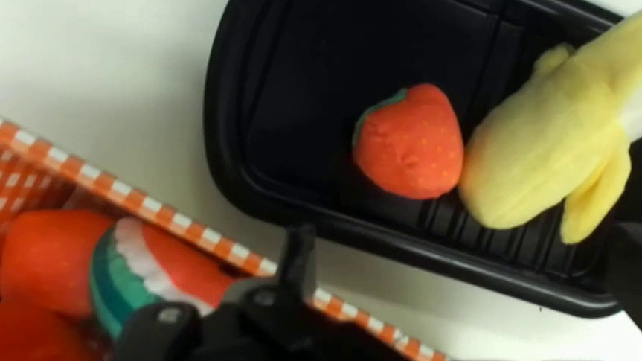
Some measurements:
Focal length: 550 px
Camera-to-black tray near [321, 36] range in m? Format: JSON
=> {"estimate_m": 0.277}
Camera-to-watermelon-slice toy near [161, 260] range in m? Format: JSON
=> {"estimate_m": 0.193}
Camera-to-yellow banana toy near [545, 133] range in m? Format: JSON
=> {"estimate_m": 0.233}
